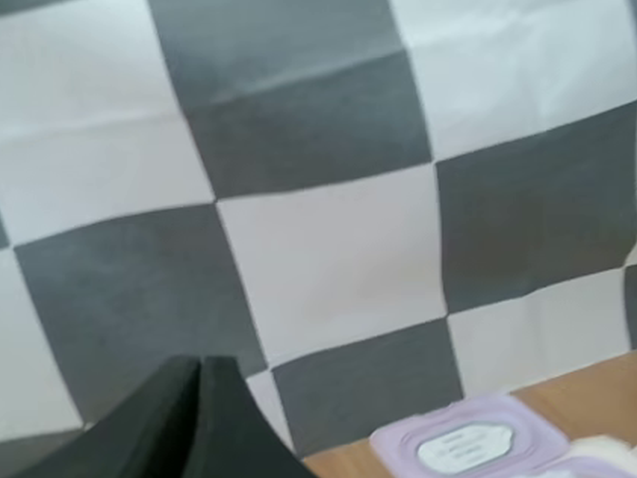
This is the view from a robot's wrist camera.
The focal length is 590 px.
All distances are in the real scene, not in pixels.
The segment joining the point at x=545, y=130 and the point at x=612, y=350 has a length of 23.3 centimeters.
From the lens, the point at x=612, y=350 is about 54.7 centimeters away.
The z-distance from the camera to the point at x=177, y=218 is 42.5 centimeters.
